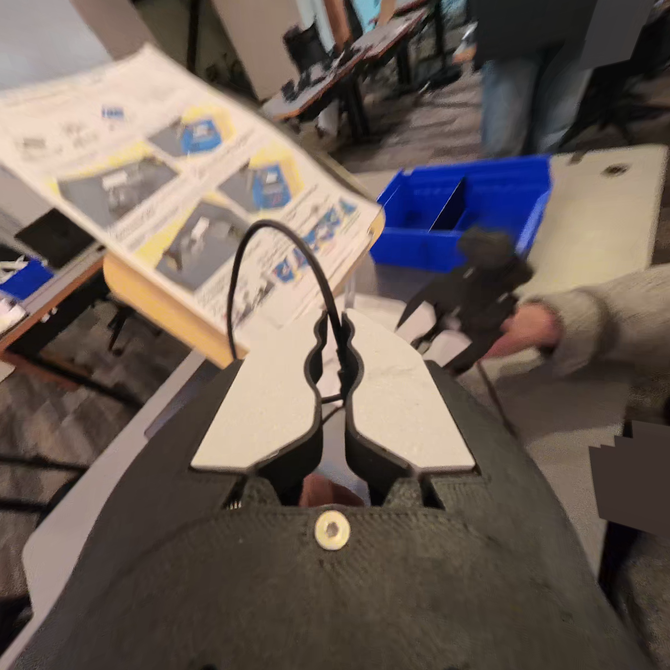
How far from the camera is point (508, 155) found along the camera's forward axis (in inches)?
49.63

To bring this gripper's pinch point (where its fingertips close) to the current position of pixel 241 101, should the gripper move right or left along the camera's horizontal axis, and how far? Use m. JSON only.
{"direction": "left", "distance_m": 0.140}

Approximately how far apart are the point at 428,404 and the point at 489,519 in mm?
29

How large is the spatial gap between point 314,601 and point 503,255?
21.9cm

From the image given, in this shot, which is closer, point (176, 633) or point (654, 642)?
point (176, 633)

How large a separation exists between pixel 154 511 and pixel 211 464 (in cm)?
1.2

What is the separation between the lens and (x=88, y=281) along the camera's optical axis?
1.387 metres

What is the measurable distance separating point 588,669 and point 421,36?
5896 millimetres

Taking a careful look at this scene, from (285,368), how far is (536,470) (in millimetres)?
69

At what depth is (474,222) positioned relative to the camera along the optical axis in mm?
594

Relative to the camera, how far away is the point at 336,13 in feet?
10.937

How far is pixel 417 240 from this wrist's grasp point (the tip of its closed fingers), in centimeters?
41.5

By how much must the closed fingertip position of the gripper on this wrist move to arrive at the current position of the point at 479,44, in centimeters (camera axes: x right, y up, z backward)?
(48.7, 96.7, -80.3)

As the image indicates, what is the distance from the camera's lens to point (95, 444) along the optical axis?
1814 mm

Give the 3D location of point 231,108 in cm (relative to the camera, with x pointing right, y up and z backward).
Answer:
(-15.2, 33.3, -41.2)

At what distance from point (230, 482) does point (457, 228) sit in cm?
66.3

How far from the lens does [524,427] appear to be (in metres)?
0.348

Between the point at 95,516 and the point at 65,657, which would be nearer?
the point at 65,657

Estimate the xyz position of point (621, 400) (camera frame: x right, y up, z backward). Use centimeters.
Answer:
(33.5, -7.6, -32.9)

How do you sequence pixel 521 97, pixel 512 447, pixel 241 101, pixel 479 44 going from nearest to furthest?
1. pixel 512 447
2. pixel 241 101
3. pixel 479 44
4. pixel 521 97

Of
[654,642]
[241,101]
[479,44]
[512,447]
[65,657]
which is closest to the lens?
[65,657]

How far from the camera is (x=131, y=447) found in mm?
577

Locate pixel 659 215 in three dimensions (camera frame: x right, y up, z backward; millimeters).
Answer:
(1528, 565, -1326)

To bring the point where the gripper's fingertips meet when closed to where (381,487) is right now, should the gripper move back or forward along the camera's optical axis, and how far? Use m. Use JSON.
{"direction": "back", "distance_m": 0.070}

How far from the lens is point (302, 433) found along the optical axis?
0.070m

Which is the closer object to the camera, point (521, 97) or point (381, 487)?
point (381, 487)

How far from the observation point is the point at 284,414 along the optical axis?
0.246ft
